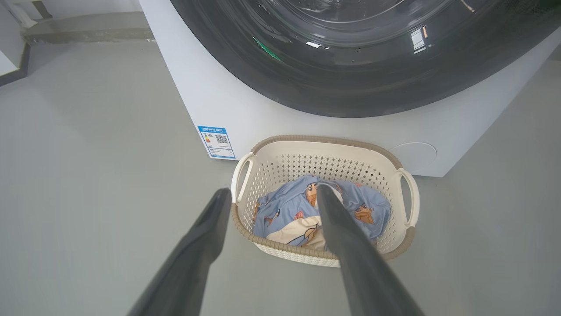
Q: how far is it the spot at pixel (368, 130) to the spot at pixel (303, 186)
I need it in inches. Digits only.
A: 6.5
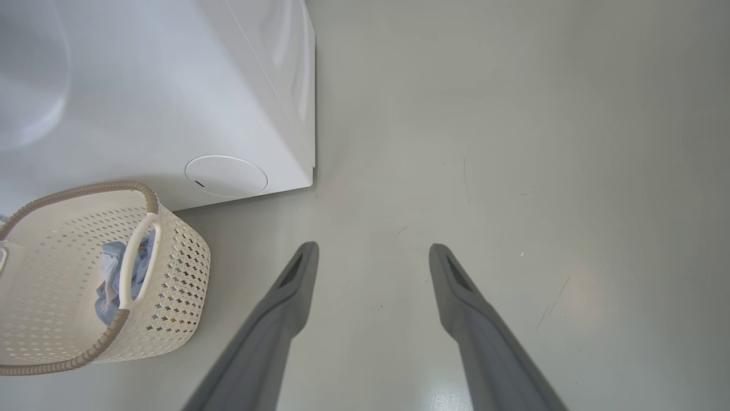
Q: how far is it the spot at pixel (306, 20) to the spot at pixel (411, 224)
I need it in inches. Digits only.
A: 18.4
